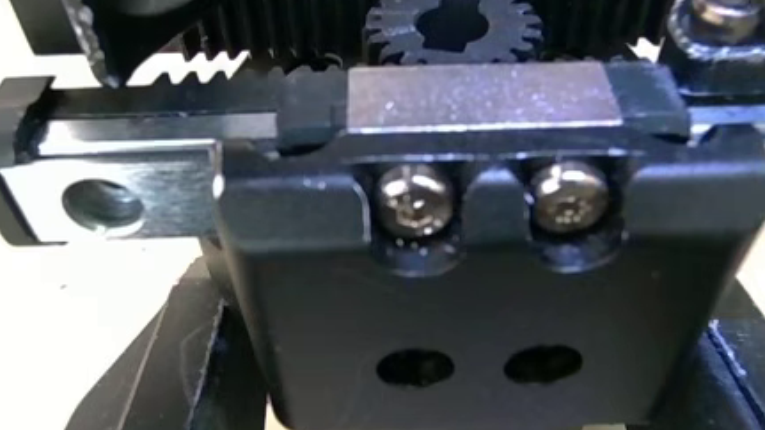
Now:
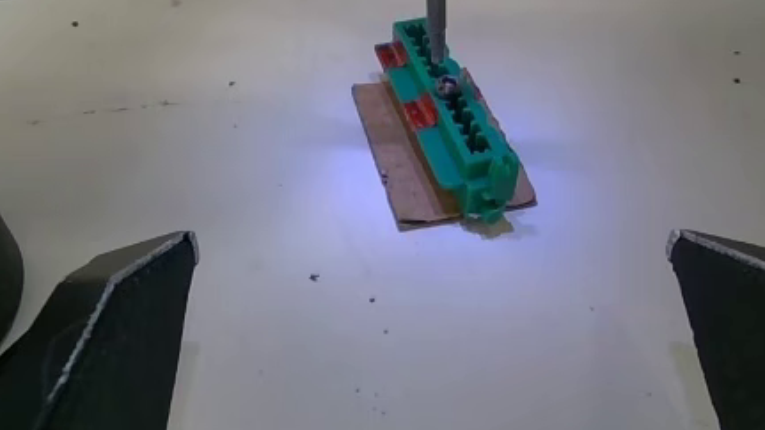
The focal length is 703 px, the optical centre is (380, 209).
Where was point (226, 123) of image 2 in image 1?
hidden
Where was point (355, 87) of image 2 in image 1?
hidden
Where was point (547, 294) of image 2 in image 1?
out of view
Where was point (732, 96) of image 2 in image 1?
out of view
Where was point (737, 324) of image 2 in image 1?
on the gripper
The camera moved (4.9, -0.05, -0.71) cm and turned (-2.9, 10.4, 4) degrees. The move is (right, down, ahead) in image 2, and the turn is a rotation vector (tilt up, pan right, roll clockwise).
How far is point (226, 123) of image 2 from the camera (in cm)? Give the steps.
Match in image 1: hidden, so can't triangulate
Estimated depth ≈ 15.2 cm
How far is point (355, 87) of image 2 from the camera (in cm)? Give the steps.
Match in image 1: hidden, so can't triangulate
Estimated depth ≈ 15.9 cm
